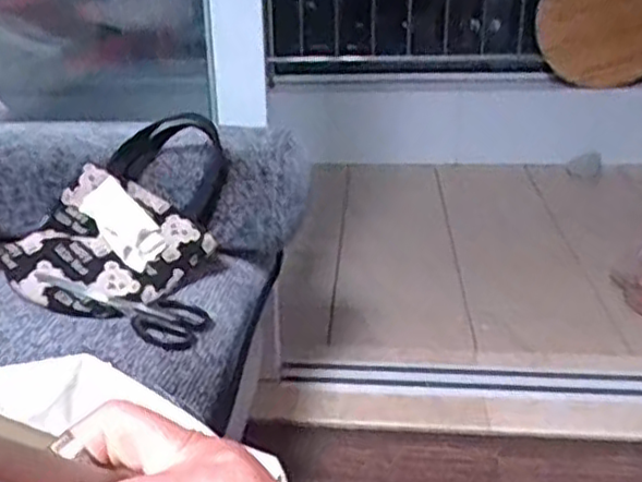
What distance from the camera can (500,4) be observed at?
102.91 inches

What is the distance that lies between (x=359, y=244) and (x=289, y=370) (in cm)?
54.8

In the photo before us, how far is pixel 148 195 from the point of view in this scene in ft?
2.956

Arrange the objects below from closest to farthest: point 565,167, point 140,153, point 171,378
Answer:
point 171,378 → point 140,153 → point 565,167

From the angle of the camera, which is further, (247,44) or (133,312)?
(247,44)

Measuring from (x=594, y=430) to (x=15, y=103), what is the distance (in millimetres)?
1225

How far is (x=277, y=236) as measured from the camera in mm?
927

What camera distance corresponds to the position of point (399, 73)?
7.078 feet

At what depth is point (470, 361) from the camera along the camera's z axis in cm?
137.6

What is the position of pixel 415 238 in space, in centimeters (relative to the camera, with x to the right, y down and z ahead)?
(23.6, -0.7, 189.0)

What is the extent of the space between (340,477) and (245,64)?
63.7 centimetres

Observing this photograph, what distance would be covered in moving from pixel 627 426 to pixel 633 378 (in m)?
0.139

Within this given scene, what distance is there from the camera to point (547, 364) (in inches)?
52.85

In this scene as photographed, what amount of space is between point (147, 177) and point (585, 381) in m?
0.825

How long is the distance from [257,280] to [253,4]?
42.7cm

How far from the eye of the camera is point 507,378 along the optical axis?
4.324 ft

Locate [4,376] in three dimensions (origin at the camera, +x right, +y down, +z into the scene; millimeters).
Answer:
(-228, 98, 532)

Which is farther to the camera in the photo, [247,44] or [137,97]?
[137,97]

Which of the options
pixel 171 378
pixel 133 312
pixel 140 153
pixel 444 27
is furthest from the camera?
pixel 444 27

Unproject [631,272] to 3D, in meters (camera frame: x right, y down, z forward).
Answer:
(0.639, 0.064, 1.580)

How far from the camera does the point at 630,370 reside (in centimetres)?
132.0

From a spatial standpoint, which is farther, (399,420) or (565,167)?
(565,167)

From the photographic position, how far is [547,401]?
1.243 metres
